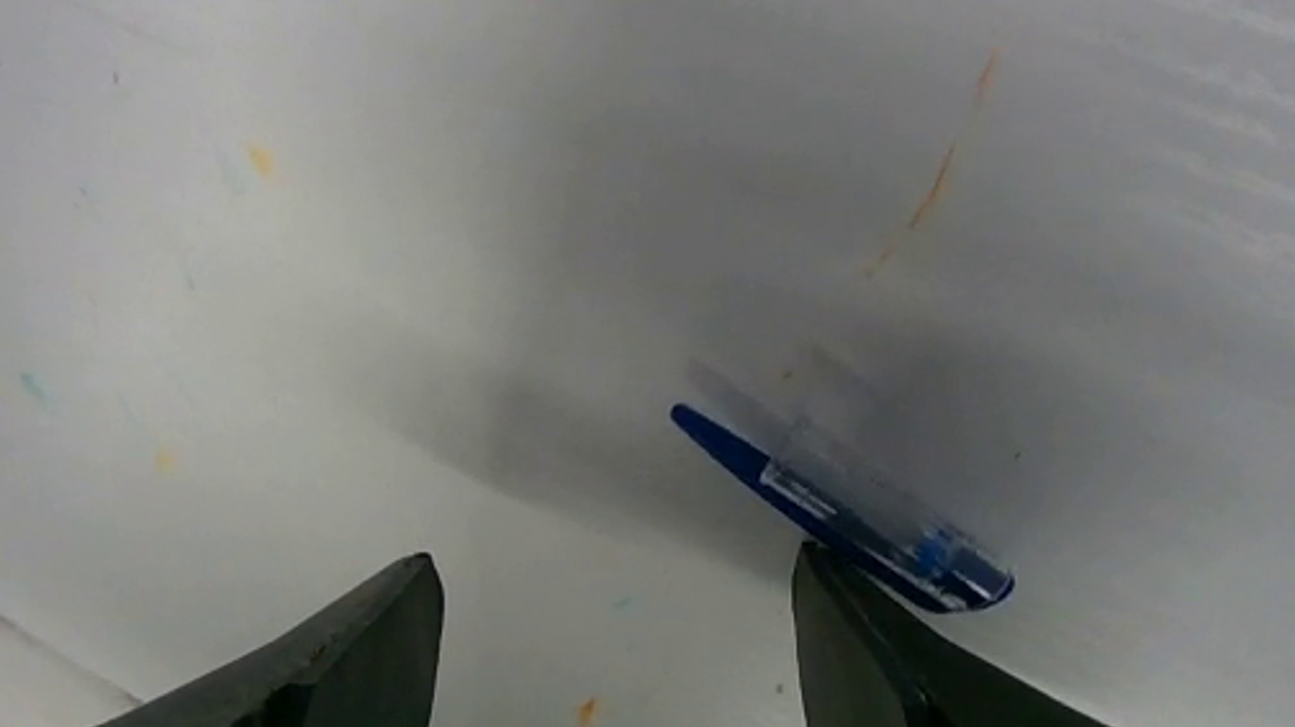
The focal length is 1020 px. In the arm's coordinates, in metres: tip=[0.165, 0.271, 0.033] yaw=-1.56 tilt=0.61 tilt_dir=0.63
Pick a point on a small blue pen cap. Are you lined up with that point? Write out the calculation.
Small blue pen cap: pixel (854, 517)
Where the gripper would land, going straight down: (648, 540)
Gap right in the picture ~ 0.032 m
Gap up in the picture ~ 0.011 m
Picture right, in the arm's axes = (cos(yaw), sin(yaw)) = (cos(-1.56), sin(-1.56)) = (0.011, -1.000)
Picture up, in the arm's axes = (-sin(yaw), cos(yaw)) = (1.000, 0.011)
Move = gap right * picture right + gap up * picture up = 0.032 * (0.011, -1.000) + 0.011 * (1.000, 0.011) = (0.011, -0.032) m
Target = tip + move = (0.165, 0.271) + (0.011, -0.032) = (0.176, 0.239) m
Distance to move = sqrt(0.011**2 + (-0.032)**2) = 0.034 m
Lined up (within 0.02 m)? 0.034 >= 0.02, so no
